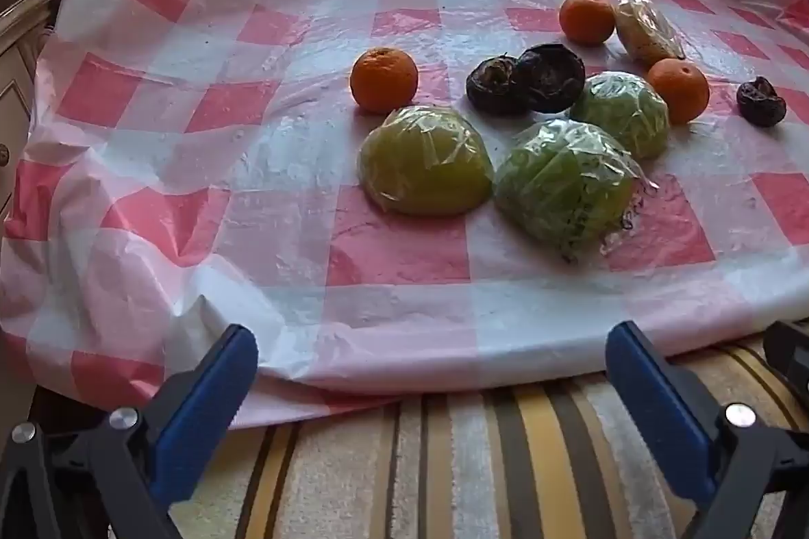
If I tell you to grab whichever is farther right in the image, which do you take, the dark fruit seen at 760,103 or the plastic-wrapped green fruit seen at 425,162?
the dark fruit
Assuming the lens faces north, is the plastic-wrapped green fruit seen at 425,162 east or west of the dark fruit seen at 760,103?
west
